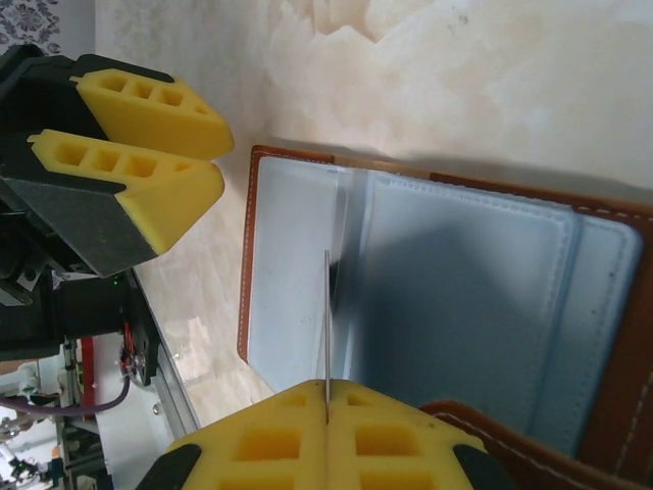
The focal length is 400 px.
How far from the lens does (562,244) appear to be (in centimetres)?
7.6

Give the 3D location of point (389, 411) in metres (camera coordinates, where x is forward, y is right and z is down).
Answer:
(0.074, 0.012, 0.030)

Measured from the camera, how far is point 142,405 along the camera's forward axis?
44.6cm

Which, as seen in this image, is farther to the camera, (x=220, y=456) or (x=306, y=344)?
(x=306, y=344)

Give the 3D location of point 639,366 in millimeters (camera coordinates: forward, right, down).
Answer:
(69, 54, 20)

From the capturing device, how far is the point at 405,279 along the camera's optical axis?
0.11 meters

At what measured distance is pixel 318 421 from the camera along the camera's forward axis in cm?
7.1

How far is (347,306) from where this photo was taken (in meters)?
0.12

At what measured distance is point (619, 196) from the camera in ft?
0.25

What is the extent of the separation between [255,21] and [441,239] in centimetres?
14.3

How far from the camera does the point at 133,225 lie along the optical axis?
0.15 meters

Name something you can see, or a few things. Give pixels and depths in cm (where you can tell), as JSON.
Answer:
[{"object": "thin card", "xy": [327, 327]}, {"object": "grey sleeves", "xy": [459, 306], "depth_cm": 9.4}]

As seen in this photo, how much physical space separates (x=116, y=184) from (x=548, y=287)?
0.13 meters

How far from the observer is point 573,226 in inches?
2.92

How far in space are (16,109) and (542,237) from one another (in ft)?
0.61

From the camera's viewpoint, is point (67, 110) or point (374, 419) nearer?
point (374, 419)

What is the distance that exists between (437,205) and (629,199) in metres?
0.04

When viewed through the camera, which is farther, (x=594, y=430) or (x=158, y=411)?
(x=158, y=411)
